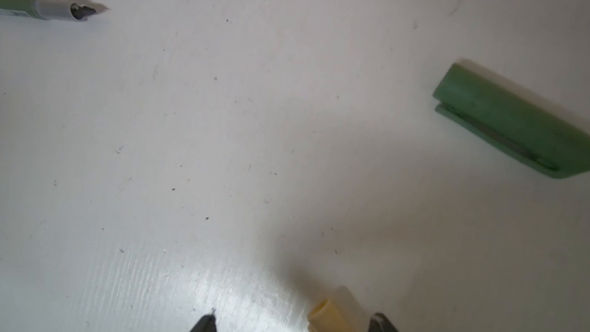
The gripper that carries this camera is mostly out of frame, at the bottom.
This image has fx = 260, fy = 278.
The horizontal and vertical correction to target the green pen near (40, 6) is 6 inches left and 4 inches up.
